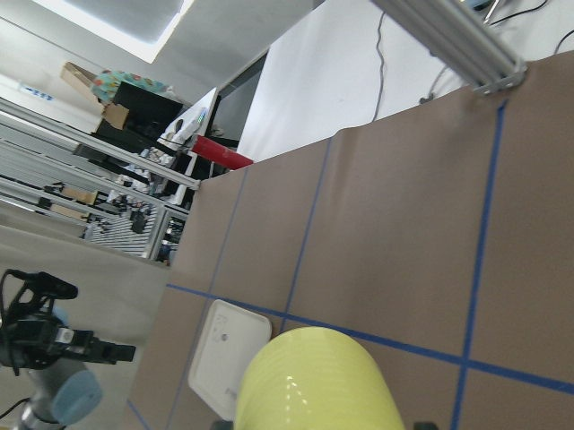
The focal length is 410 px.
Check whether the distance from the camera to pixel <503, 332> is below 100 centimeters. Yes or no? yes
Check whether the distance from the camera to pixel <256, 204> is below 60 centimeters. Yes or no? no
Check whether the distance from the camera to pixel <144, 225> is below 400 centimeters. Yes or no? yes
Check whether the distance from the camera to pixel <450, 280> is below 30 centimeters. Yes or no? no
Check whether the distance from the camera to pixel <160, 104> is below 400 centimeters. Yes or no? yes
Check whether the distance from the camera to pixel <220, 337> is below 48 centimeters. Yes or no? no
